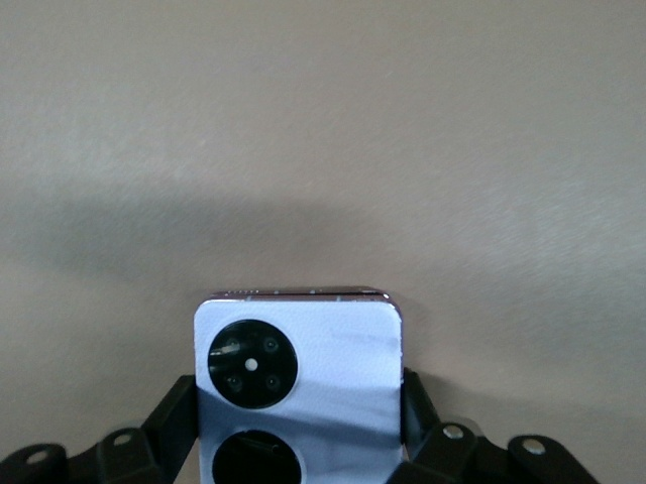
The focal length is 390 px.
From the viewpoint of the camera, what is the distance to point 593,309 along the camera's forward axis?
141 mm

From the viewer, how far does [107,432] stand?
15.9 cm

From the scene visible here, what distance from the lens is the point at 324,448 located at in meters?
0.133

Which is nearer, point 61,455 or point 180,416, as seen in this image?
point 61,455

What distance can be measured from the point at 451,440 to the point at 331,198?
0.089m

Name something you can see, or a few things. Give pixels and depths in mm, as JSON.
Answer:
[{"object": "phone", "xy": [300, 388], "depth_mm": 133}]

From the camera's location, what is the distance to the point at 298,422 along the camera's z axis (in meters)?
0.133

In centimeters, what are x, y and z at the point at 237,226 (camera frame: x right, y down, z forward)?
(-3.4, -0.7, 15.2)

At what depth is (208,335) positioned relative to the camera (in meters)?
0.135

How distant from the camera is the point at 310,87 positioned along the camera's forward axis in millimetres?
148

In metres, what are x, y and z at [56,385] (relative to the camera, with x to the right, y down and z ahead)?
(-0.112, 0.059, 0.161)

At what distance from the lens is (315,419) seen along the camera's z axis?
0.436ft

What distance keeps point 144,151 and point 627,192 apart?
0.596 ft

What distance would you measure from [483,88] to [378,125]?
0.041 meters

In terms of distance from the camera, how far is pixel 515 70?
0.141 m

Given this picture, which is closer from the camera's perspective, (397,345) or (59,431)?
(397,345)

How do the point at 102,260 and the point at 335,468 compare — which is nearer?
the point at 335,468

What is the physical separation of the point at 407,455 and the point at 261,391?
2.28 inches
